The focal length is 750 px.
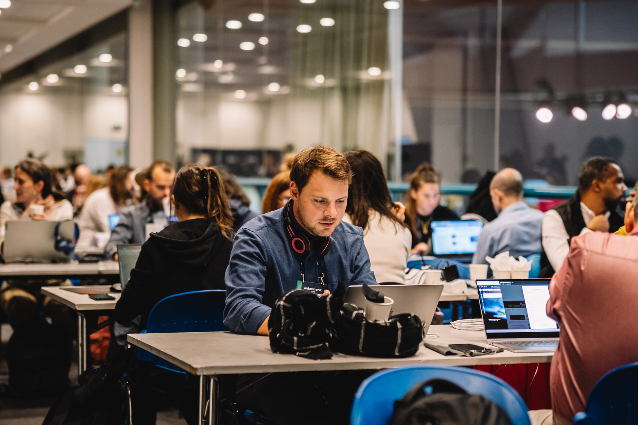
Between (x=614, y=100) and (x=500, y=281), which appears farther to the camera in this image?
(x=614, y=100)

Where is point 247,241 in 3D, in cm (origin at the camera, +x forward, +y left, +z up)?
(254, 24, -10)

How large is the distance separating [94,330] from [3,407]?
1239mm

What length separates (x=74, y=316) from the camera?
4.70 meters

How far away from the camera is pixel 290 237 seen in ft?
8.56

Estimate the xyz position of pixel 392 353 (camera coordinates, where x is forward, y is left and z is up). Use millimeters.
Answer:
(2150, -211, -404)

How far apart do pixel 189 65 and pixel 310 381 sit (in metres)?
8.81

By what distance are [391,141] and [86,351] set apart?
176 inches

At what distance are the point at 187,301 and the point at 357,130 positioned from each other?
5.07m

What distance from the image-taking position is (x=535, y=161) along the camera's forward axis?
7270 millimetres

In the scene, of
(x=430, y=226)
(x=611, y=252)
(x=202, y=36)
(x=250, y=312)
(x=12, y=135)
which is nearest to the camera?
(x=611, y=252)

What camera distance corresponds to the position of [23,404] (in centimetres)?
458

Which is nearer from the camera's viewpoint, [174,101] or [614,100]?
[614,100]

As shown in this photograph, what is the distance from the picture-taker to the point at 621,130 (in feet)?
21.0

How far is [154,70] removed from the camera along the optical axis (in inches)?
444

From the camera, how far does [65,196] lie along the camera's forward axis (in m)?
6.01

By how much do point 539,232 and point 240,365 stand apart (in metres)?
3.20

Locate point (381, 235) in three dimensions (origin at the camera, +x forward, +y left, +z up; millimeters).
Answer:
(3618, -299, -111)

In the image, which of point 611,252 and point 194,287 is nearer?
point 611,252

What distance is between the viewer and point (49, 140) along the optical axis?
17.9m

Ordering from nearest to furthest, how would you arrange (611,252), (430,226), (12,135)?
1. (611,252)
2. (430,226)
3. (12,135)

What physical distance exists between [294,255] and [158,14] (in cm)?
933

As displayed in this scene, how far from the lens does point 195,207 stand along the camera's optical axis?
3380 mm
